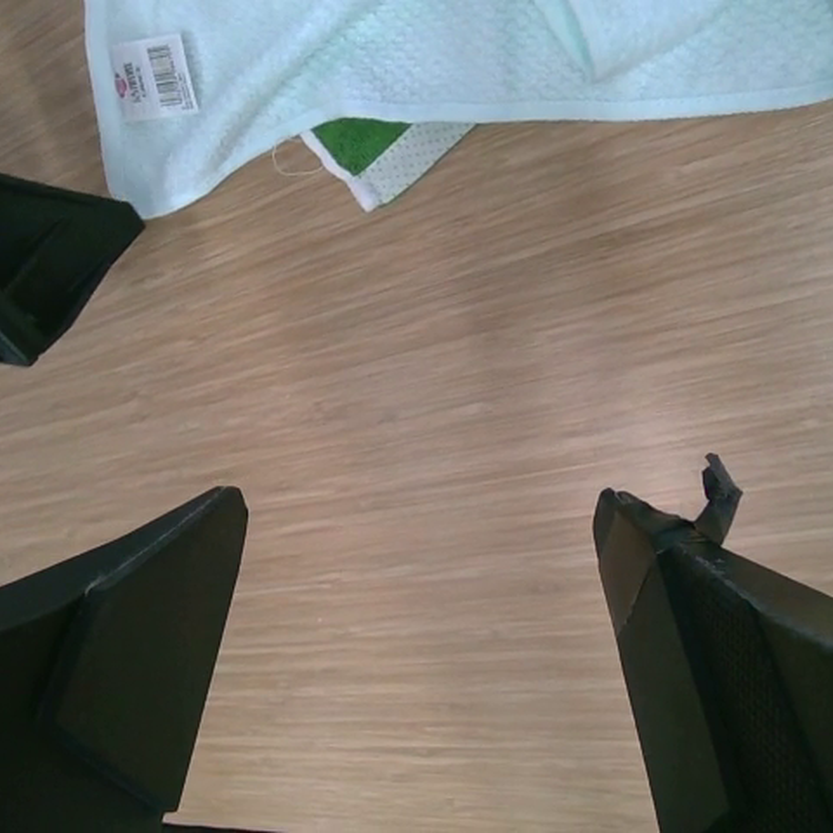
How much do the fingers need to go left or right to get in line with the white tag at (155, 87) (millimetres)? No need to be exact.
left by 115 mm
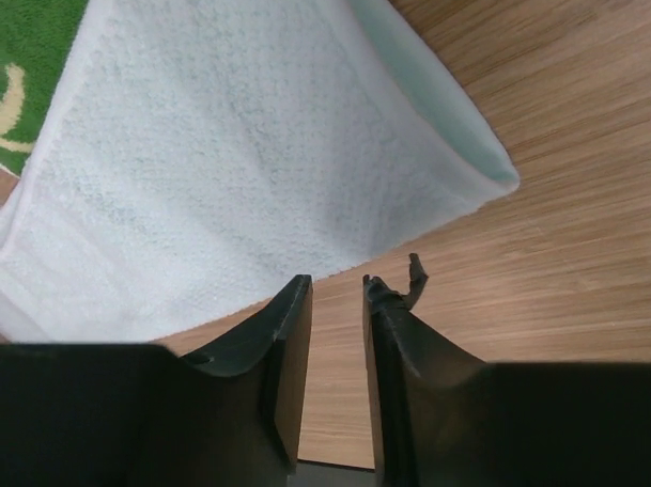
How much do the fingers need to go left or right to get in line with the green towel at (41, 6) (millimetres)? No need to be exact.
left by 97 mm
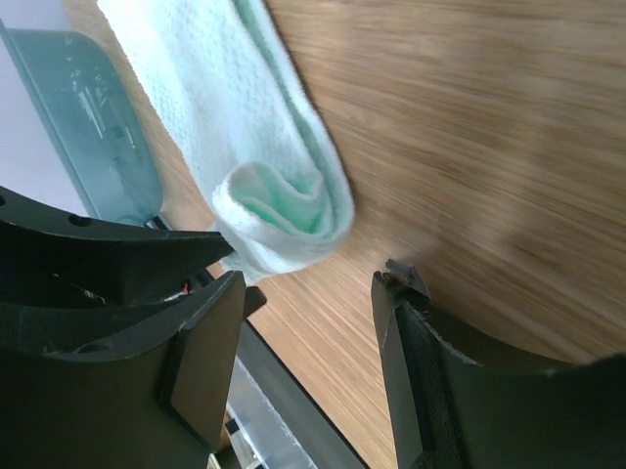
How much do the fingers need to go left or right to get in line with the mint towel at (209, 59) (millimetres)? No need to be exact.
left by 42 mm
